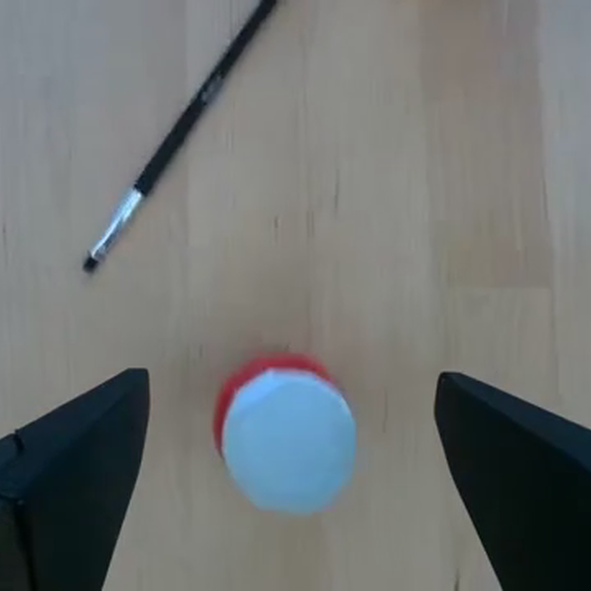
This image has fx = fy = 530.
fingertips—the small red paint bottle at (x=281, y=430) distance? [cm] 0.9 cm.
